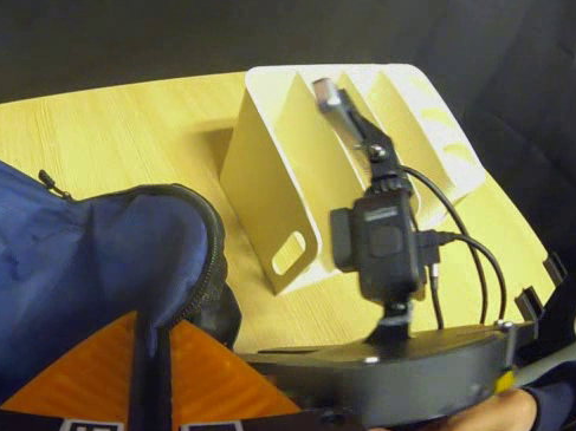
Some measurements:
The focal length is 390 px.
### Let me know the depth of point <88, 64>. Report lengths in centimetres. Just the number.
47.5

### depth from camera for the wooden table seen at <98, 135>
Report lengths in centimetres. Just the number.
49.9

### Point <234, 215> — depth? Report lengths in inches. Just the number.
20.3

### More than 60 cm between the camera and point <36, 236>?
No.

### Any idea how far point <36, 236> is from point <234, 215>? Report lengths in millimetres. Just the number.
271

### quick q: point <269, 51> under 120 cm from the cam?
Yes.

